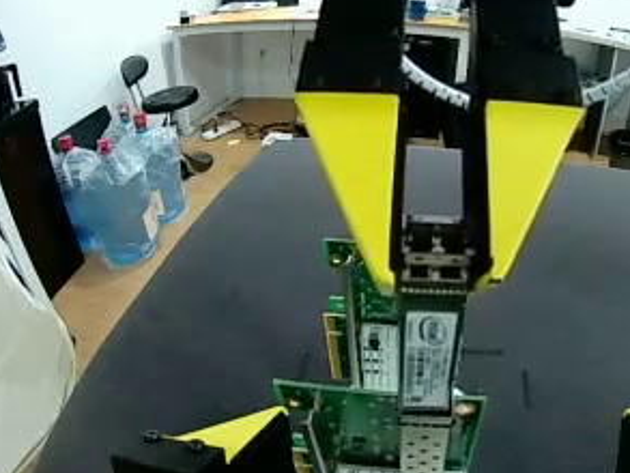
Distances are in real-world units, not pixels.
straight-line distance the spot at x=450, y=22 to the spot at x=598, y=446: 85 inches
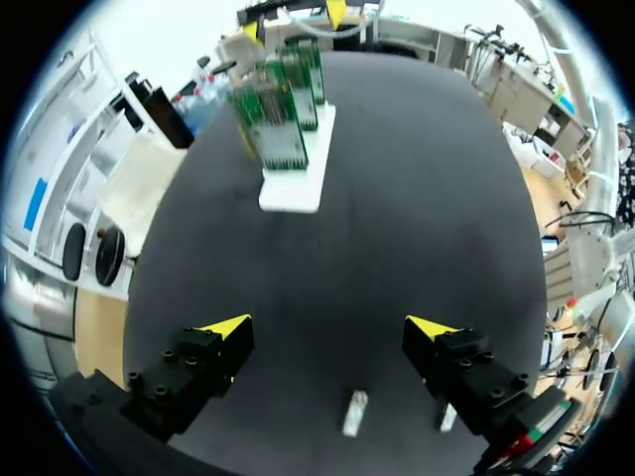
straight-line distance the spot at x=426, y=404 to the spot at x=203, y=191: 17 inches
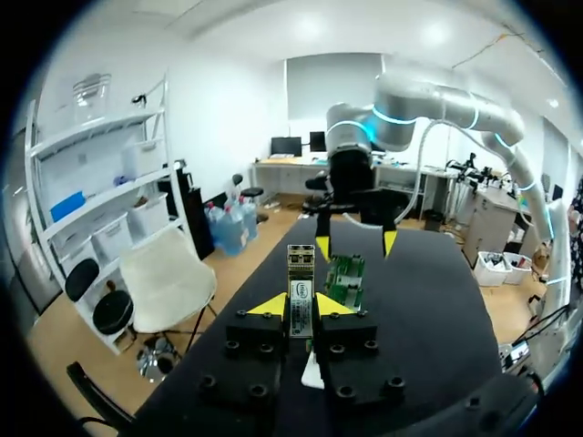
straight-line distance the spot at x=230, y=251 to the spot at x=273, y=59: 127 inches
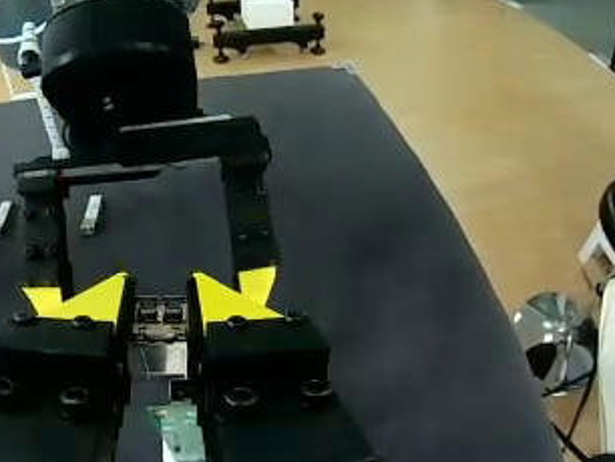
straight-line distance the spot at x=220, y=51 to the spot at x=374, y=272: 88 inches
